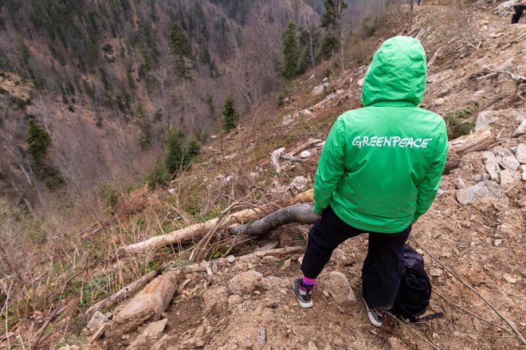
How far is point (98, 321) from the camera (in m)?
1.88
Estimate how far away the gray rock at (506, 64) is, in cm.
482.4
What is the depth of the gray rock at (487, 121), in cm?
353.1
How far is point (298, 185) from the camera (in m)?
3.91
